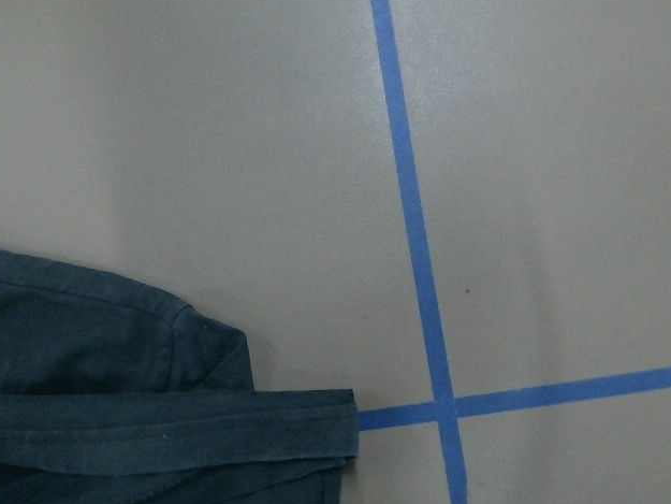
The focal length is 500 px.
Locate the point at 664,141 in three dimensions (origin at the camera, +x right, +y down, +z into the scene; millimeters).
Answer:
(171, -58, 257)

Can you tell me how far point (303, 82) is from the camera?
0.898 feet

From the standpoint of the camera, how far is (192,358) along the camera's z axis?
25.8cm

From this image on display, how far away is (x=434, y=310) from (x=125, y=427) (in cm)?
16.6

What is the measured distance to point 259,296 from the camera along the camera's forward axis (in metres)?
0.26

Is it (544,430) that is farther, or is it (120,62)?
(120,62)

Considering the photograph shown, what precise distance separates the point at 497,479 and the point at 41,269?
0.26 m

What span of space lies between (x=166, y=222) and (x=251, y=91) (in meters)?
0.09

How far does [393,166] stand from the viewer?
0.872 feet

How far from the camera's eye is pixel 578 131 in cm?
26.0

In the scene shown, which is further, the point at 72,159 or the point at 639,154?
the point at 72,159

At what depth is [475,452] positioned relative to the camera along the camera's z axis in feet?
0.81

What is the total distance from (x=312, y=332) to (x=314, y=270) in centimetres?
3.3

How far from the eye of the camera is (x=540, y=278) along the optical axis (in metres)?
0.25

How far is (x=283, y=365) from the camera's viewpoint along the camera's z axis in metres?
0.26

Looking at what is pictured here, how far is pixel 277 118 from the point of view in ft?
0.90

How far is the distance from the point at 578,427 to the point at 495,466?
4.5 cm

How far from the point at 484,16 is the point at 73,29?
0.767 feet

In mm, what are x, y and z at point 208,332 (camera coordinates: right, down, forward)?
(-65, 42, 256)

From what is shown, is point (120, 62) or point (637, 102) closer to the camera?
point (637, 102)

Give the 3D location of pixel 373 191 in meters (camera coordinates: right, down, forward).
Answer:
(0.020, -0.032, 0.265)
